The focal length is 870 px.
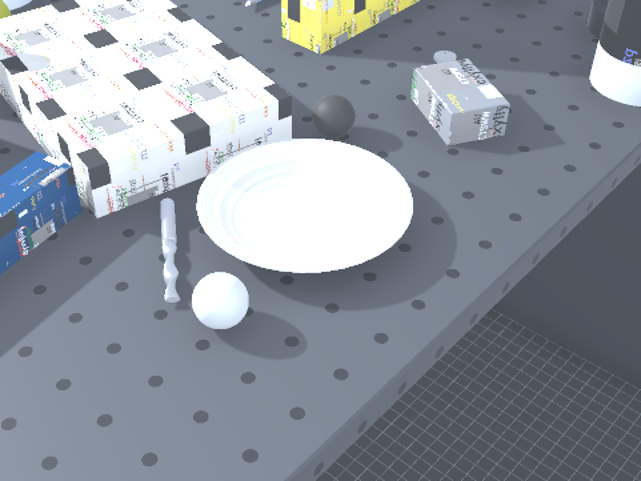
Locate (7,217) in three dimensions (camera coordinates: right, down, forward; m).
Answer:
(-0.233, -0.017, 0.630)

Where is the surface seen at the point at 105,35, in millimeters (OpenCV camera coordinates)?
(-209, -201, 832)

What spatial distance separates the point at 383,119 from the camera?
815 mm

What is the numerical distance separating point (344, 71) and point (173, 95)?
20.5 centimetres

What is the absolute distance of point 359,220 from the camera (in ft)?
2.287

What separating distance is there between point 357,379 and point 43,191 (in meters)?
0.281

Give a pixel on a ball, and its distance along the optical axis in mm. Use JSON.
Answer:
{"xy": [220, 300], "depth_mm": 583}

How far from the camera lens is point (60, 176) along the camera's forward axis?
66.6 cm

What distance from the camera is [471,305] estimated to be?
635mm

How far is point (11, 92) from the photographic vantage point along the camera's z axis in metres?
0.799

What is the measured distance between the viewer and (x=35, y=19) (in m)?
0.857

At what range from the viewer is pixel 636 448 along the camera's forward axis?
1397 mm

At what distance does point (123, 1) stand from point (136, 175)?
27.7 centimetres

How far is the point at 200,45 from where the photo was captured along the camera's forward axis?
817 mm
